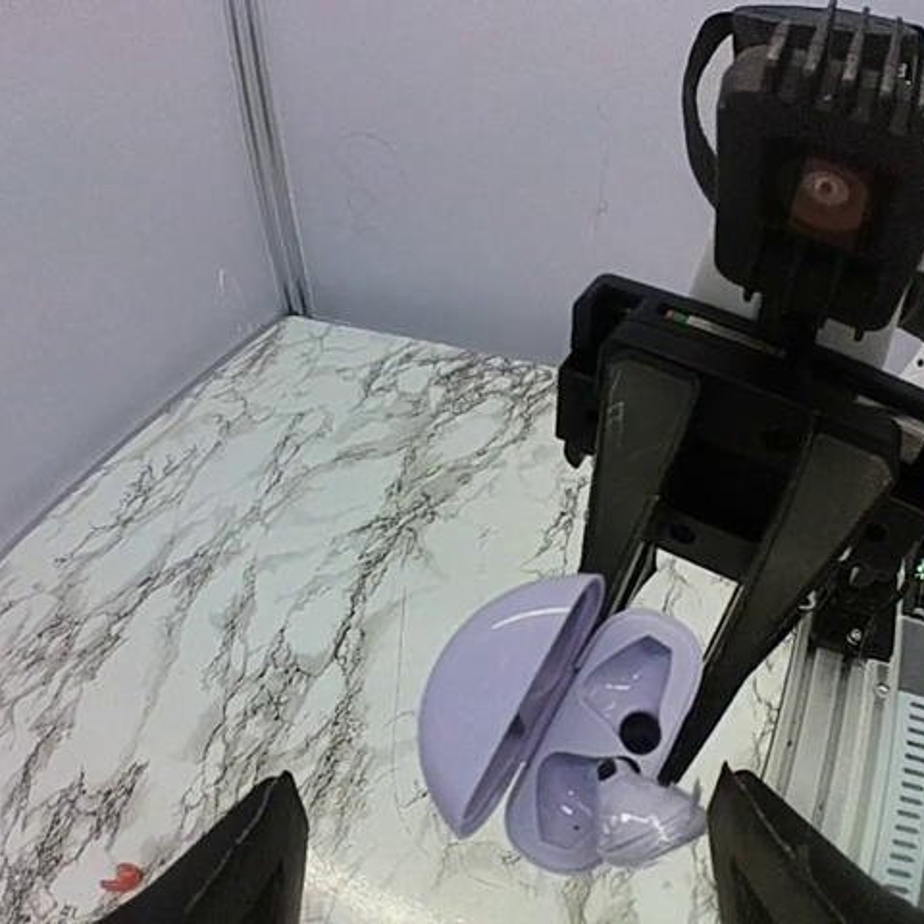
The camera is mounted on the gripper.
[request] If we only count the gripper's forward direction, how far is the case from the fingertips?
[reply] 0.9cm.
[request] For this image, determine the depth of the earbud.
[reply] It's about 8.2cm away.
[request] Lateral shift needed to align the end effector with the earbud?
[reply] Roughly 2.1cm to the right for the earbud.
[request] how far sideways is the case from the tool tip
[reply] Approximately 0.3cm to the right.
